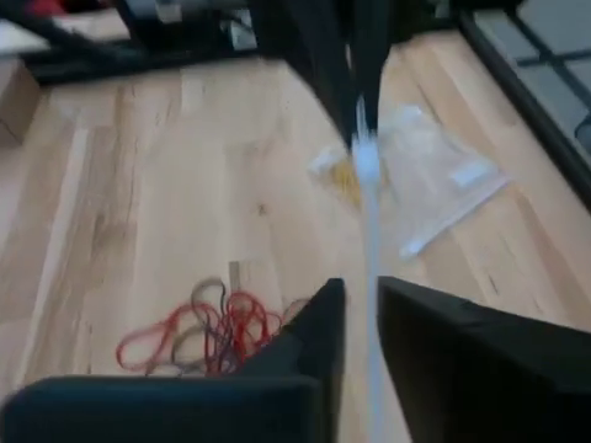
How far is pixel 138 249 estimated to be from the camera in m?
0.399

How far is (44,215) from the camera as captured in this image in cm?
43.3

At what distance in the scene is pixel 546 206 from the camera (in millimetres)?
386

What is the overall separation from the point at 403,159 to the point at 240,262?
0.210 metres

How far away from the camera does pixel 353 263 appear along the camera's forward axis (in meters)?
0.367

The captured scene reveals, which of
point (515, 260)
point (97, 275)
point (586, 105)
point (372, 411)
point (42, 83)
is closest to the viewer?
point (372, 411)

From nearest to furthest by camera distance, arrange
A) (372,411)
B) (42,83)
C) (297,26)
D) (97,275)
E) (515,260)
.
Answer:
(297,26) → (372,411) → (515,260) → (97,275) → (42,83)

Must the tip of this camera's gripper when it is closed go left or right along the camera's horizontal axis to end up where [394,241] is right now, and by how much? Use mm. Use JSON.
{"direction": "right", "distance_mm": 78}

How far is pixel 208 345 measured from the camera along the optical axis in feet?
1.099

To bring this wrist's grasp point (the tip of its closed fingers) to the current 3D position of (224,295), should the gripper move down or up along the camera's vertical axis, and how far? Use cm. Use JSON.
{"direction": "down", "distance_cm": 4.8}

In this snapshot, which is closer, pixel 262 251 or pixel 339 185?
pixel 262 251

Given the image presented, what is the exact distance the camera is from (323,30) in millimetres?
142

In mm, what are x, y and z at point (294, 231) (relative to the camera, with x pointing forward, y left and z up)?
(394, 0, -10)

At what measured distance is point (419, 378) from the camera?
7.2 centimetres

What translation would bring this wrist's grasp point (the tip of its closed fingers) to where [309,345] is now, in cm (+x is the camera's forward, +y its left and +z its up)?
(-4.0, 1.5, -0.2)

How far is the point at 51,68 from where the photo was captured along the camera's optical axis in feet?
1.845

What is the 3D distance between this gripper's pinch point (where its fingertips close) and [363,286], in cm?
25.3

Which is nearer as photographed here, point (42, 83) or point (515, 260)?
point (515, 260)

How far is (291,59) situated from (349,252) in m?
0.228

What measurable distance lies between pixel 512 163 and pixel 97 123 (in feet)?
1.636

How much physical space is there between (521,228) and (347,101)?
315 mm

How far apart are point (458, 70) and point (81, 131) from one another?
0.493 metres

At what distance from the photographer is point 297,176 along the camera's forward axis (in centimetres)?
43.6

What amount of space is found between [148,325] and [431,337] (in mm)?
326

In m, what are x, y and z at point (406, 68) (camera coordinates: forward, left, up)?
(0.535, -0.153, 0.209)

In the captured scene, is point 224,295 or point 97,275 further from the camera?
point 97,275

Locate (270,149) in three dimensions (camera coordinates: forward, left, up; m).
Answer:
(0.463, 0.028, 0.083)
